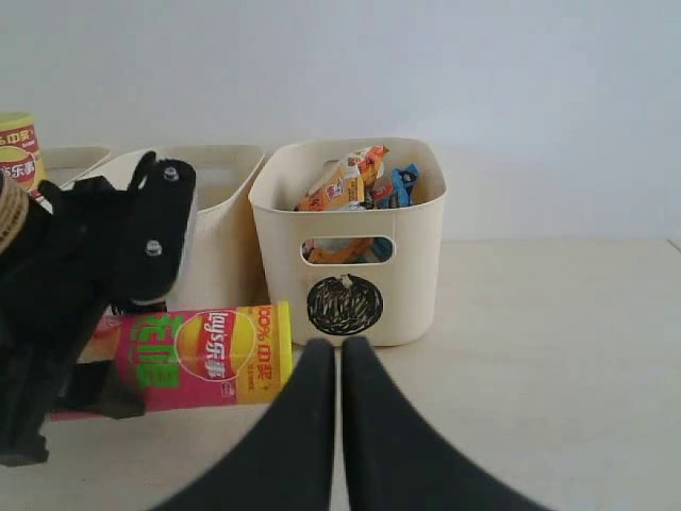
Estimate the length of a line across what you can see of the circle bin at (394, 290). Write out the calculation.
Actual size ≈ 15.8 cm
Edge pixels: (260, 242), (439, 242)
Apparent size = 439 - 260 = 179 px
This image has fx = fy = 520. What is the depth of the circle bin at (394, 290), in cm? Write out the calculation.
Distance from the camera = focal length × actual size / apparent size = 520 × 15.8 / 179 = 45.9 cm
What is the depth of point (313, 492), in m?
0.06
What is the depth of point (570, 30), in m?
0.57
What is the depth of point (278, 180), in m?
0.58
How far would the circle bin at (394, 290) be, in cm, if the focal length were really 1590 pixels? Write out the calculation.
Distance from the camera = focal length × actual size / apparent size = 1590 × 15.8 / 179 = 140.3 cm
